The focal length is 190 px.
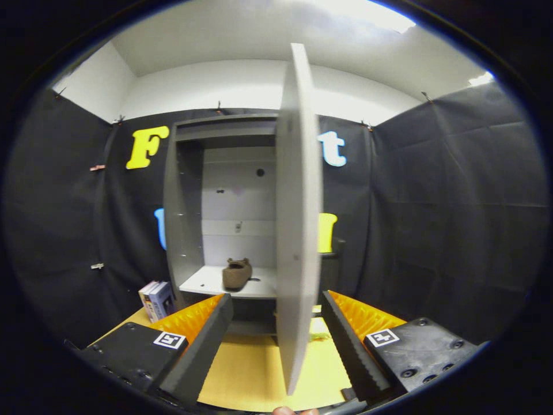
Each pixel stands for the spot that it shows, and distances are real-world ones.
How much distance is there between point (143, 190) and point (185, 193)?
1.650ft

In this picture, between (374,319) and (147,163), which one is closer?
(374,319)

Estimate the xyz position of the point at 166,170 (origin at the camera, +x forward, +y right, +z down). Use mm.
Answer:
(509, -341, -136)

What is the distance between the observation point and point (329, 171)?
1.113 meters

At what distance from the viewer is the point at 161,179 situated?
916mm

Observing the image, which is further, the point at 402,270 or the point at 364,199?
the point at 364,199

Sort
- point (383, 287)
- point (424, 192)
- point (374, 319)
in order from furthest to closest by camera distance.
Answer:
point (383, 287), point (424, 192), point (374, 319)

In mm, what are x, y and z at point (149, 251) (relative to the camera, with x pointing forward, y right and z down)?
(898, -746, 282)

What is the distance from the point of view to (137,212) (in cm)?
89.2

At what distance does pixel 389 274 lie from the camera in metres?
0.927

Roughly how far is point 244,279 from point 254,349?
13.64 inches

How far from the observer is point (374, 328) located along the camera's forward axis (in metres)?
0.073

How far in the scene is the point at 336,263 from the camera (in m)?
1.131

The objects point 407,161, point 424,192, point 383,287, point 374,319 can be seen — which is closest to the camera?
point 374,319

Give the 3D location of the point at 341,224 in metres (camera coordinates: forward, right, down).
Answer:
(1.129, 0.405, 0.120)

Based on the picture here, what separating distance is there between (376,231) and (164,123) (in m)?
1.574

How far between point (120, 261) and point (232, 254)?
0.781 metres

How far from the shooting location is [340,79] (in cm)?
113.2

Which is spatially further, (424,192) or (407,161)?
(407,161)

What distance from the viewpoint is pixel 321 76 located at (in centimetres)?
110.9

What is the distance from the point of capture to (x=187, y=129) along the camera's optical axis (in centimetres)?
53.1

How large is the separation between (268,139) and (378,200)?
0.853m

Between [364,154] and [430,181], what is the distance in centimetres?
55.2
